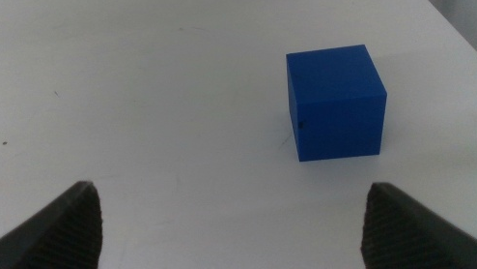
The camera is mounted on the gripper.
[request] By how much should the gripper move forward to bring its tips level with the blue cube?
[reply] 13.0 cm.
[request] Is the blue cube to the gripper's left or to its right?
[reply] Right.
